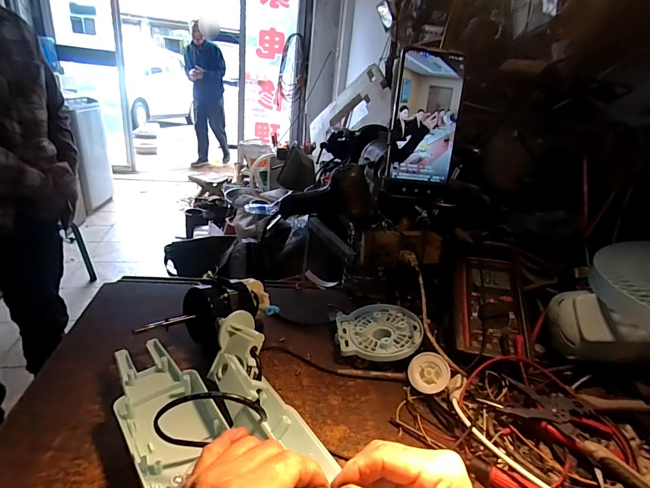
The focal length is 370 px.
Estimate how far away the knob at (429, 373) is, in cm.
50.0
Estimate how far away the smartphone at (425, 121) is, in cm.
42.4
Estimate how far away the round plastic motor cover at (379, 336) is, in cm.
55.9
